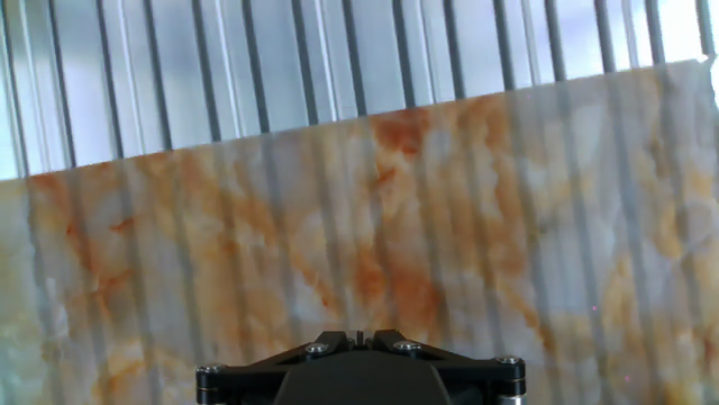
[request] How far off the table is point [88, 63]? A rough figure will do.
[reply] 0 millimetres.
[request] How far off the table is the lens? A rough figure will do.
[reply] 406 millimetres.
